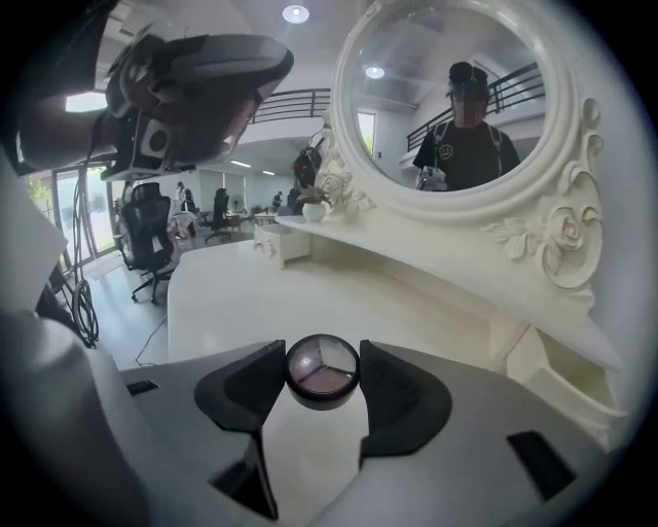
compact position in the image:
(324, 372)
